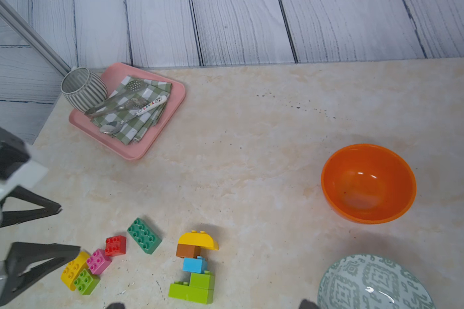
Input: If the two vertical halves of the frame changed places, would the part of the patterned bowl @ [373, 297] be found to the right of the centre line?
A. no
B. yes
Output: A. no
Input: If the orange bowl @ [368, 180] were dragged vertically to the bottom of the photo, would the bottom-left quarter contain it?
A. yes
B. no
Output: B. no
